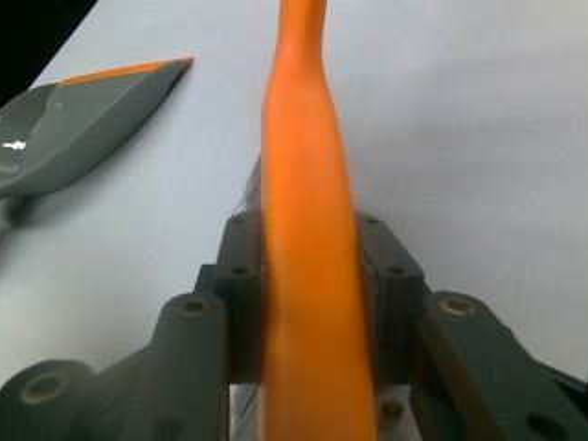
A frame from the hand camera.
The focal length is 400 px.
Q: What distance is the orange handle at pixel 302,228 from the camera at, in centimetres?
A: Roughly 8.8 cm.
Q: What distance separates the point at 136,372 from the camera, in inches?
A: 2.5 in or so.
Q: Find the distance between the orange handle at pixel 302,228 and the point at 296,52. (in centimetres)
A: Around 5.3 cm, point to point.
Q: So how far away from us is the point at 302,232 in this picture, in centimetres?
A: 8.8 cm, roughly.
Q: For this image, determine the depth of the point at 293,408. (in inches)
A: About 2.8 in from the camera.
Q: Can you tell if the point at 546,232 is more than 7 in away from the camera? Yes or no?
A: No
